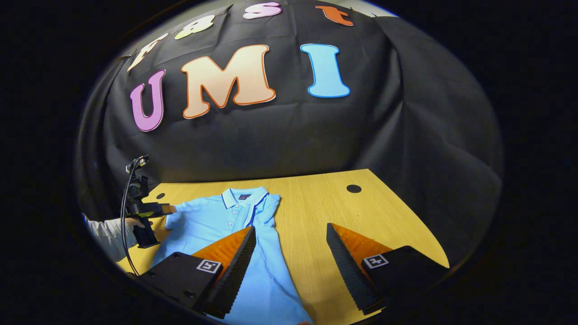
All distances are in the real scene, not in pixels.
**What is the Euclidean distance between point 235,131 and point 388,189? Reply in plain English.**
roughly 59.9 centimetres

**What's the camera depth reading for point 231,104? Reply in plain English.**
About 43.2 centimetres.

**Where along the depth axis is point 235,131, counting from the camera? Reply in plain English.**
Depth: 47.9 centimetres.

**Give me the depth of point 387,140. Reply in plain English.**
56.3 centimetres, roughly.

